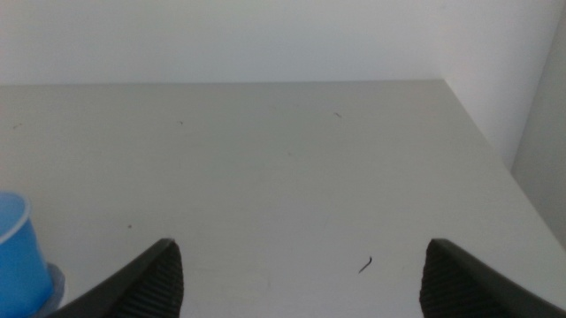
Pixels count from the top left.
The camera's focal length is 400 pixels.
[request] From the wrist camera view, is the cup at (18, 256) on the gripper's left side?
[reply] Yes
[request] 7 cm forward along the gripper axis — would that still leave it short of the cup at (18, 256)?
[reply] Yes
